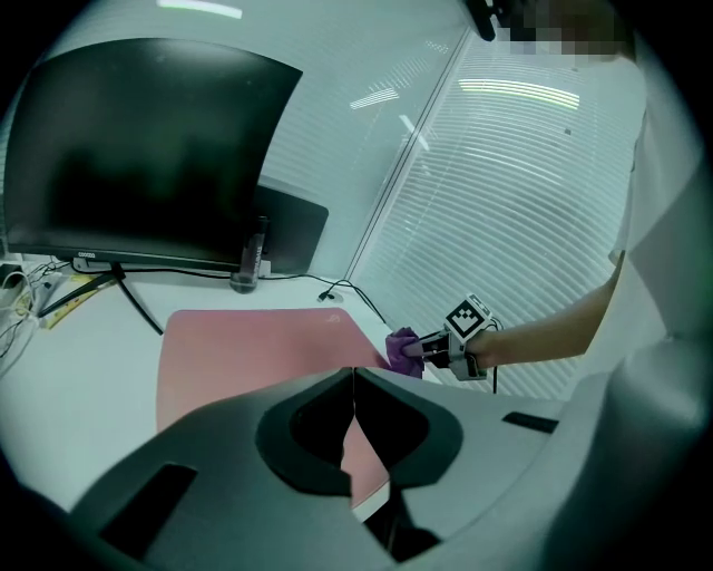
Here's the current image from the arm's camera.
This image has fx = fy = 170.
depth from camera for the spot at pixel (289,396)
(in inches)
2.5 in
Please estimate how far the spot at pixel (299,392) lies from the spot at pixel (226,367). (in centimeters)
24.9 cm
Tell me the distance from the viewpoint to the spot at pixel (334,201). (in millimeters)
529 mm
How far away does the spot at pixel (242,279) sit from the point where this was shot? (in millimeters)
361 mm
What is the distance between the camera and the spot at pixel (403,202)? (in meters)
0.589 m
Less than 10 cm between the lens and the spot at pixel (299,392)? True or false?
True
